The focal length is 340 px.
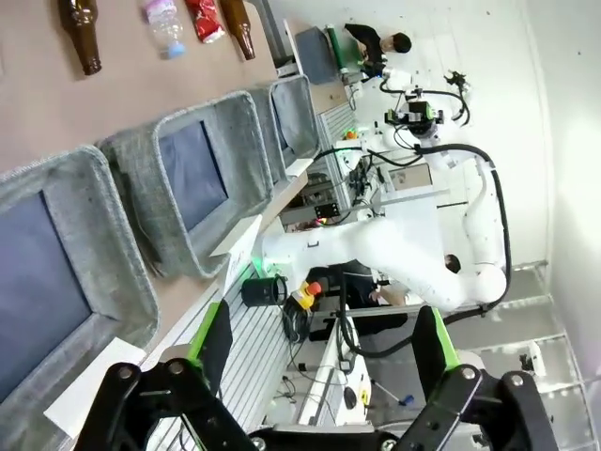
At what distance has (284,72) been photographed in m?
1.769

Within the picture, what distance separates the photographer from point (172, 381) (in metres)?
0.088

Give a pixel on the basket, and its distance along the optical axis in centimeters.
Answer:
(299,117), 92.5 centimeters

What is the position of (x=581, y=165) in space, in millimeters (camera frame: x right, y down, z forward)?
(2401, -551, 2153)

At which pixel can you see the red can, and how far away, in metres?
(204, 18), 0.591 metres

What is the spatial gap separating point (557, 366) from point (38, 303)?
3.988 m

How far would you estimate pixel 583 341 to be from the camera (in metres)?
2.385

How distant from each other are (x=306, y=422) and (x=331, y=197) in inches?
57.76

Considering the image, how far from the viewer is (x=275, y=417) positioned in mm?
899

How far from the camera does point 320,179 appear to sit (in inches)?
85.82

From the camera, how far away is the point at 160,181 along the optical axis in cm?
37.2

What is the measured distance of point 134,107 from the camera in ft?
1.510

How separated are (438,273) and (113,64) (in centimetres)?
84.8

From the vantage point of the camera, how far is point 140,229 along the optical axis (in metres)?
0.424

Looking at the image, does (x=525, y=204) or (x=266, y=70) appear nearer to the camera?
(x=266, y=70)

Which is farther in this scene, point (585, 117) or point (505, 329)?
point (505, 329)

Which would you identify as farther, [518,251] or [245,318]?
[518,251]

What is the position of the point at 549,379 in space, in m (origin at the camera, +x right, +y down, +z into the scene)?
(2.538, 1.511, 2.557)

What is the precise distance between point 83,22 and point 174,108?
0.242 m
